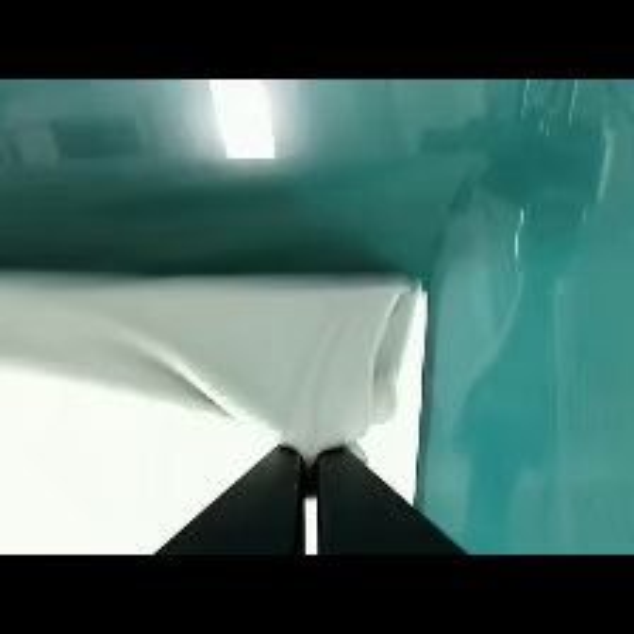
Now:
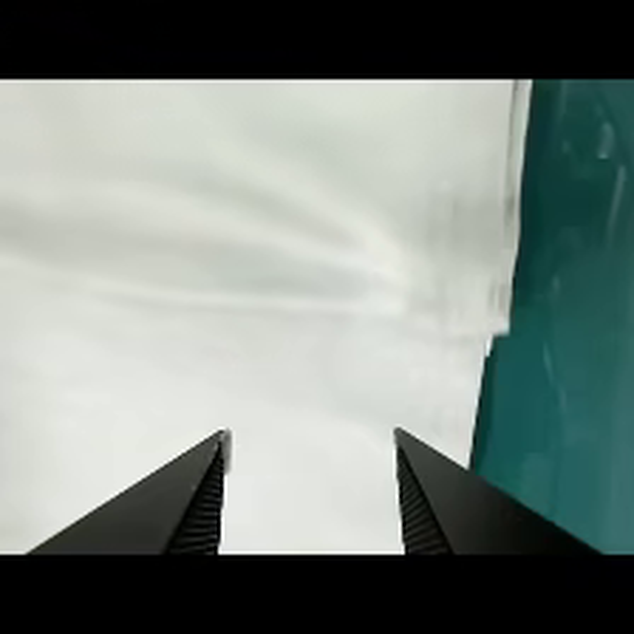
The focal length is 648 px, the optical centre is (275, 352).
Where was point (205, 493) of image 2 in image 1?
on the gripper
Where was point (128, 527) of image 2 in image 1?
on the gripper
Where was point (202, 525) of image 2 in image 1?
on the gripper
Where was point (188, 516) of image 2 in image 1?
on the gripper
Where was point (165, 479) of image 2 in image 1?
on the gripper
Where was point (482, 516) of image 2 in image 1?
on the gripper
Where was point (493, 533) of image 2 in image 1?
on the gripper
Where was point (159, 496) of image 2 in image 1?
on the gripper
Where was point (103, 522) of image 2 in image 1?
on the gripper
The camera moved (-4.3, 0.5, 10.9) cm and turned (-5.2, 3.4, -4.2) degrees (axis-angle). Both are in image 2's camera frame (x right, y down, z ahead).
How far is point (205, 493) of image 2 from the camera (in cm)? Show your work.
Match in image 1: it moves with the camera, so can't triangulate
Depth ≈ 13.8 cm
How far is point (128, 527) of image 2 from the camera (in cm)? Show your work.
Match in image 1: it moves with the camera, so can't triangulate
Depth ≈ 11.1 cm
